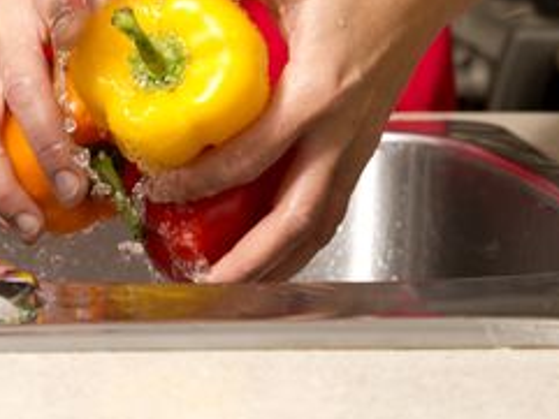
[request] camera to the sink basin at (372,244) distance pls
[reply] 55.3 inches
[request] So how far away from us is the yellow bell pepper at (170,72) in this picture?
[reply] 46.8 inches
[request] distance from the yellow bell pepper at (170,72) to the sink basin at (372,244)?
[reply] 10.0 inches
[request] Need depth of pixel (1,112) from the camera.
[reply] 47.0 inches
[request] At what distance from the camera does pixel (15,163) appear?
[reply] 47.1 inches
[request] Estimate the true distance between pixel (15,149) and pixel (15,163).
[reply] 0.2 inches
[request] Tell me the distance between the camera and pixel (114,167).
[reply] 48.2 inches
